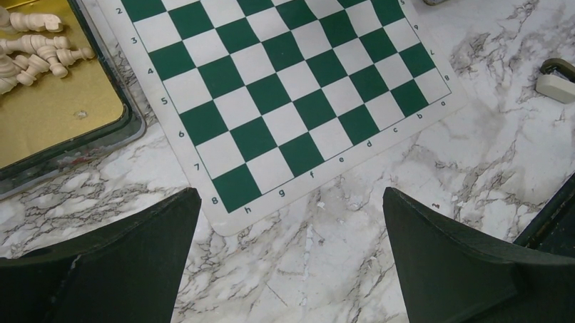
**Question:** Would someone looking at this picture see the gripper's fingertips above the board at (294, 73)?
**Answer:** No.

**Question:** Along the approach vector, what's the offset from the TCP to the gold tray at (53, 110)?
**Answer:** Roughly 5 in.

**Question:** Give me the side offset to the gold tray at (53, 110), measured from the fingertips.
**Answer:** 9 in to the left.

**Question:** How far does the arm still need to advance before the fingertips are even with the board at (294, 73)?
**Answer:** Roughly 8 in.

